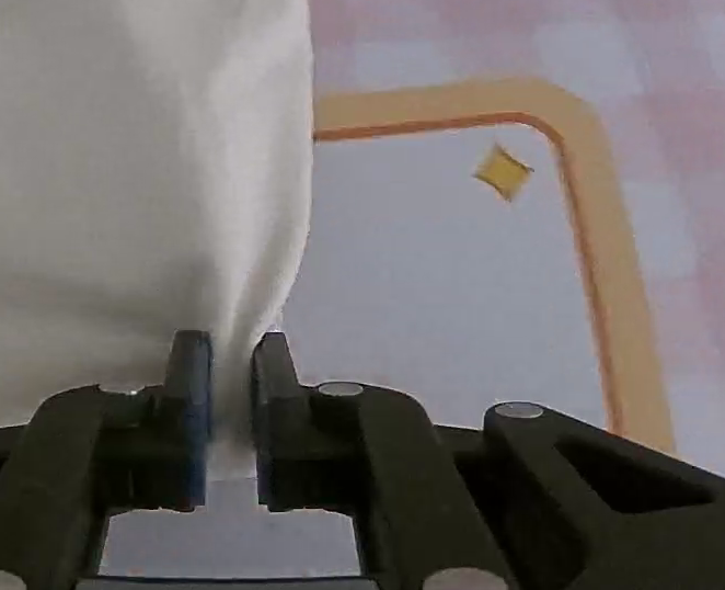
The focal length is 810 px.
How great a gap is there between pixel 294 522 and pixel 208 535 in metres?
0.02

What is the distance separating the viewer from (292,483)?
9.5 centimetres

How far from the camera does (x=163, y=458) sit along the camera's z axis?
0.09 m

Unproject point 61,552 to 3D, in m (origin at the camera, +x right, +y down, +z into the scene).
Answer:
(-0.024, 0.022, 0.063)

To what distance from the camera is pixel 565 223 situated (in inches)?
7.88

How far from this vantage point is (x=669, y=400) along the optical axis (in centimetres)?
18.1

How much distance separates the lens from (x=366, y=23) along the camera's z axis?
22.8 cm

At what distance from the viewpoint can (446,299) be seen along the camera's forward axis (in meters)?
0.19

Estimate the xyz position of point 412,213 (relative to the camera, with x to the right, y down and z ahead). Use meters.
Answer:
(0.012, -0.020, 0.203)

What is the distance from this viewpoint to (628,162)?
0.21 m

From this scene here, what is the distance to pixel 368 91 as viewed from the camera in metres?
0.22

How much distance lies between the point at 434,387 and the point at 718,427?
0.226 feet

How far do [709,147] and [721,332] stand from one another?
0.172ft

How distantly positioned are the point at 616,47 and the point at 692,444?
113 mm

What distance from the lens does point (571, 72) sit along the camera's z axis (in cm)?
21.8

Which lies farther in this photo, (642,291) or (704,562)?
(642,291)

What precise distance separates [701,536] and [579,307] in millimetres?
128

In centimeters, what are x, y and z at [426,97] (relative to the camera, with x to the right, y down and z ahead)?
(1.8, -5.3, 21.7)

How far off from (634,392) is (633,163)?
0.200ft
